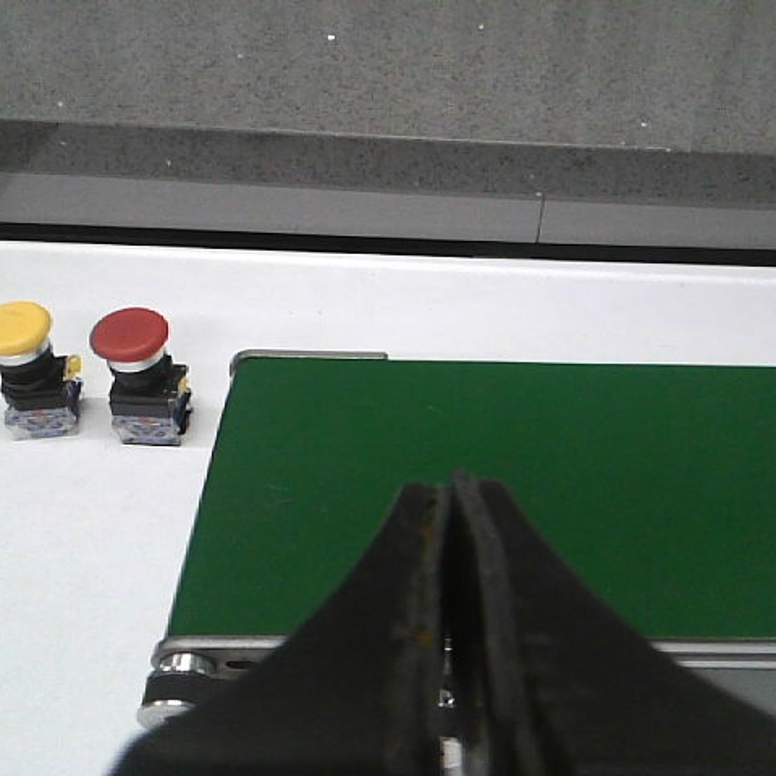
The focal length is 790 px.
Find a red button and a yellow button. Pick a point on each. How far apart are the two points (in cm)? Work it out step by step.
Red button: pixel (130, 335), depth: about 40.6 cm
Yellow button: pixel (15, 327), depth: about 40.7 cm
Difference in the image plane: about 5.9 cm
Depth difference = 40.7 - 40.6 = 0.1 cm
Distance = sqrt(difference in the image plane^2 + depth difference^2) = sqrt(5.9^2 + 0.1^2) = 5.9 cm
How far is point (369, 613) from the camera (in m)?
0.08
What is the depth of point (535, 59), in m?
0.62
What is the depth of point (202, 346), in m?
0.51
